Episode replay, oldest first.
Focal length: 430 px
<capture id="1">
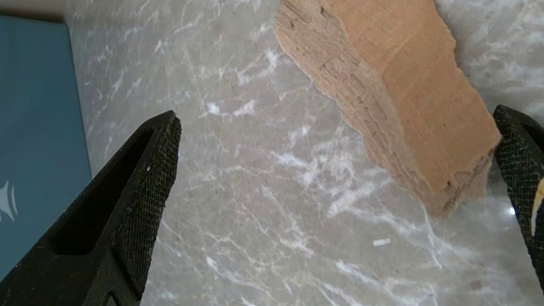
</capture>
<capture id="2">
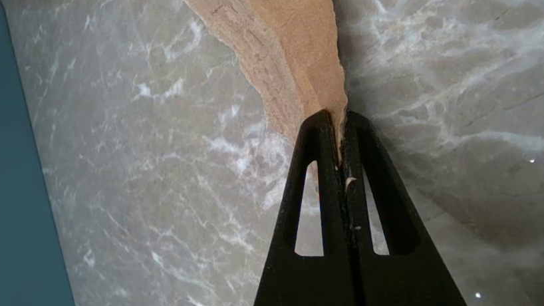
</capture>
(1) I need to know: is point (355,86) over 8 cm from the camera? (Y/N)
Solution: Y.
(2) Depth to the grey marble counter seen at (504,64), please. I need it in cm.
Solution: 9.6 cm.
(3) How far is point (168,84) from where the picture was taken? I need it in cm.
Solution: 23.4 cm.
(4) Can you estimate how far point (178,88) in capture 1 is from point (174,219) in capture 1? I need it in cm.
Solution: 9.9 cm.
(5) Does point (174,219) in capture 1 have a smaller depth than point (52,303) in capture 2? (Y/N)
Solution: Y.
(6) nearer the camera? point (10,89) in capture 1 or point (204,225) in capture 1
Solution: Point (204,225) in capture 1.
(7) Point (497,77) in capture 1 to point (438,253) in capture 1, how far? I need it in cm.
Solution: 6.1 cm.
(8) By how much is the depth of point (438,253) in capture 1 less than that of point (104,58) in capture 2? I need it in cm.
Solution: 16.3 cm.
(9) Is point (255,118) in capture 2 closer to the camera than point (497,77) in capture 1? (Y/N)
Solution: N.
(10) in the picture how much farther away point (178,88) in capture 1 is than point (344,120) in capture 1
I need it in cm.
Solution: 13.2 cm.
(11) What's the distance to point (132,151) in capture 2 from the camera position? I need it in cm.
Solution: 29.2 cm.
